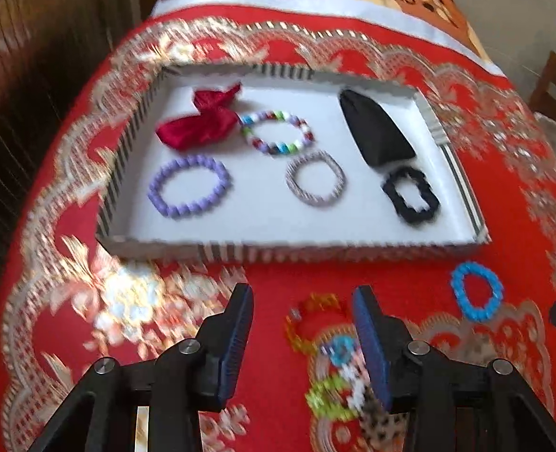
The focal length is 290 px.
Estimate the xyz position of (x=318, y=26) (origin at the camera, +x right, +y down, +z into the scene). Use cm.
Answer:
(5.6, -30.9, 37.4)

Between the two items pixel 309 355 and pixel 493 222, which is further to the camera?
pixel 493 222

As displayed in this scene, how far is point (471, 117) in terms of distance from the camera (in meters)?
0.378

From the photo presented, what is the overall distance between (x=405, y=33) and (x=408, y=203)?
348mm

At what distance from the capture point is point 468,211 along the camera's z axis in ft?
0.806

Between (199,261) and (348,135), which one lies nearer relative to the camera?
(199,261)

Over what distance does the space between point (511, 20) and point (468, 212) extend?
34.94 inches

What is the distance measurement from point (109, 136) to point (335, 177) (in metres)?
0.246

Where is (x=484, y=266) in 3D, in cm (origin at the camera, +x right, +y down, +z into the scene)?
(21.1, 4.2, 24.4)

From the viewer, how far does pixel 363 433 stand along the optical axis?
0.166m

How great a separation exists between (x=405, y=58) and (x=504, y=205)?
11.00 inches

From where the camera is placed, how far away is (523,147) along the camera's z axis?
0.373 meters

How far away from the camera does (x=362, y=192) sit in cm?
26.7

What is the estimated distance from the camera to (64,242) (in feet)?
0.689

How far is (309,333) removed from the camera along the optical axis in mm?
201

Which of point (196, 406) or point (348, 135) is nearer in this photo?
point (196, 406)

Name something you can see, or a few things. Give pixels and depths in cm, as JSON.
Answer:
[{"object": "shallow white cardboard tray", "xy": [259, 252], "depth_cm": 19.9}]

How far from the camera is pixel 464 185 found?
251 millimetres
